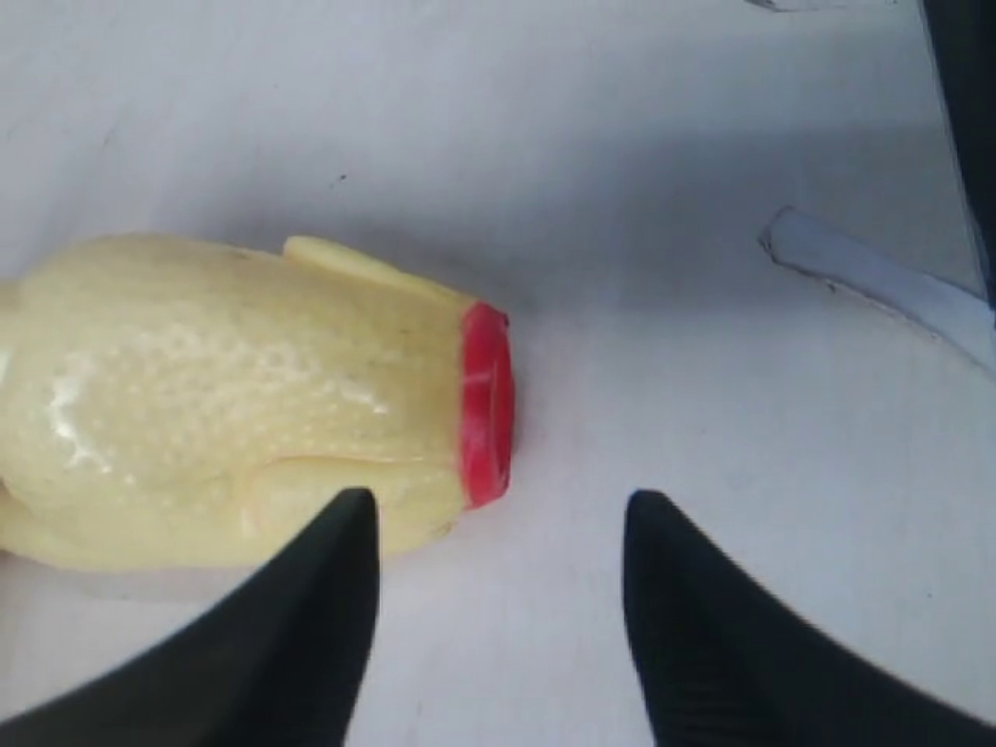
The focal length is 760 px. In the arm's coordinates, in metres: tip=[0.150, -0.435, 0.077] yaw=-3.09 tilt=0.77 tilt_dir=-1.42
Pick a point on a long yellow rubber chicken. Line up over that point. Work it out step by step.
Long yellow rubber chicken: at (198, 388)
Going straight down, the gripper lands at: (536, 595)
Error right in the picture ≈ -0.071 m
Error up in the picture ≈ 0.039 m
Picture right, in the arm's axes = (cos(yaw), sin(yaw)) = (cos(-3.09), sin(-3.09)) = (-0.999, -0.052)
Picture up, in the arm's axes = (-sin(yaw), cos(yaw)) = (0.052, -0.999)
Move = error right × picture right + error up × picture up = -0.071 × (-0.999, -0.052) + 0.039 × (0.052, -0.999) = (0.073, -0.035) m
Goal = tip + move = (0.150, -0.435) + (0.073, -0.035) = (0.223, -0.470) m
Distance to move = √(0.073² + (-0.035)²) = 0.081 m
Lined up already (within 0.02 m)? 0.081 ≥ 0.02, so no
